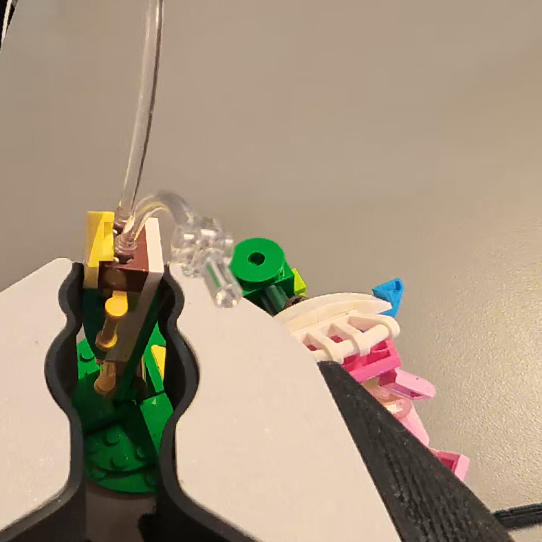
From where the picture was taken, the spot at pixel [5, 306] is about 95 millimetres away.
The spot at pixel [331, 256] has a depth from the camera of 215 millimetres.
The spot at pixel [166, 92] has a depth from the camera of 270 millimetres.
